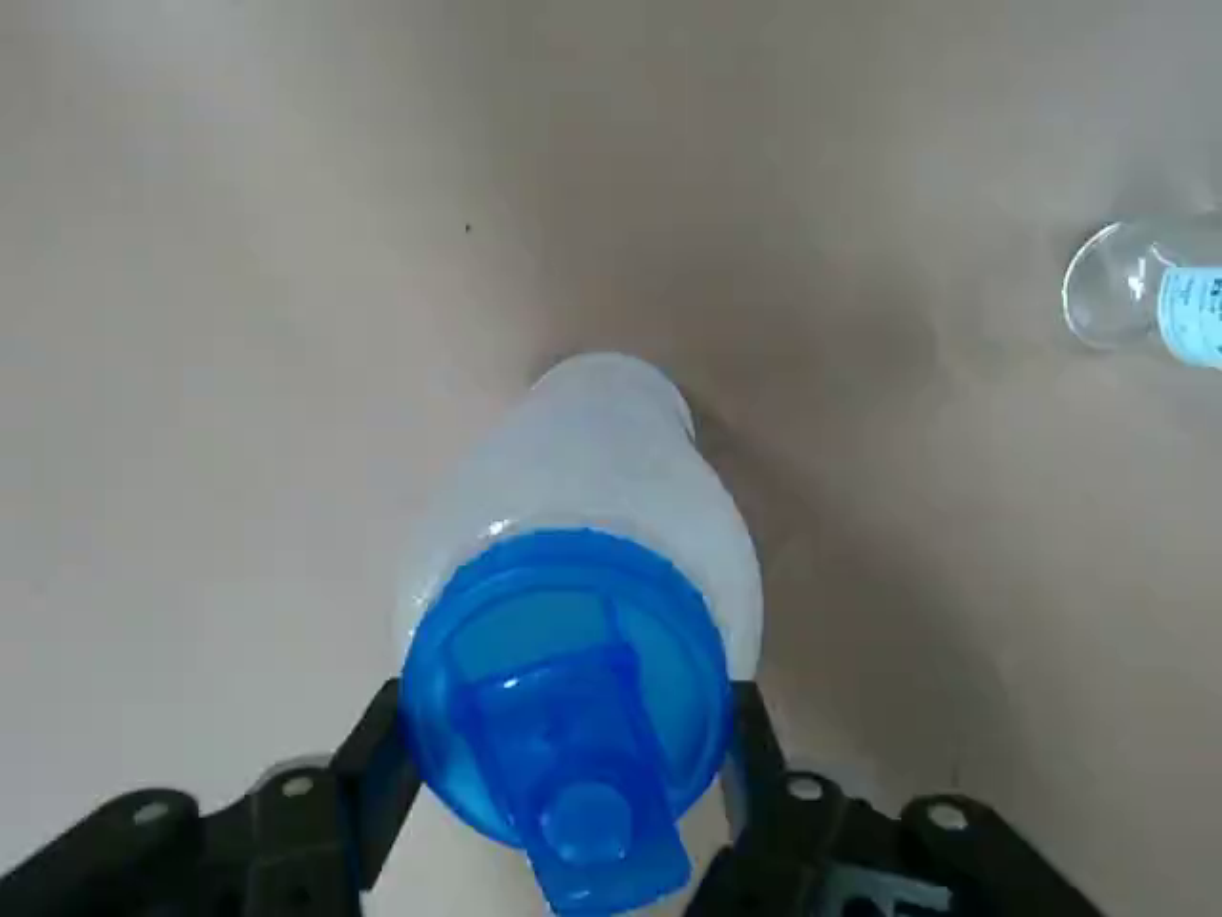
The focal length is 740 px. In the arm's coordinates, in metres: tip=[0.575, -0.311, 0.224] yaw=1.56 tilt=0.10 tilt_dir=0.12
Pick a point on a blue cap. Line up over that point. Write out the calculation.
Blue cap: at (562, 700)
Where the gripper would land: (575, 709)
Error right in the picture ≈ -0.001 m
Error up in the picture ≈ 0.018 m
Picture right, in the arm's axes = (cos(yaw), sin(yaw)) = (cos(1.56), sin(1.56)) = (0.011, 1.000)
Picture up, in the arm's axes = (-sin(yaw), cos(yaw)) = (-1.000, 0.011)
Move = error right × picture right + error up × picture up = -0.001 × (0.011, 1.000) + 0.018 × (-1.000, 0.011) = (-0.018, -0.001) m
Goal = tip + move = (0.575, -0.311) + (-0.018, -0.001) = (0.557, -0.312) m
Length of the move = √((-0.018)² + (-0.001)²) = 0.018 m
Lined up already (within 0.02 m)? 0.018 < 0.02, so yes
